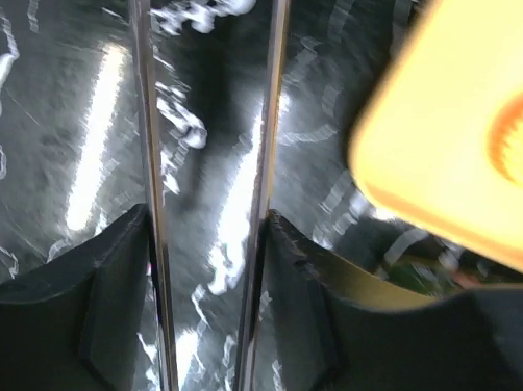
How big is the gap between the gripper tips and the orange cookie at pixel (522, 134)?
About 16.8 cm.
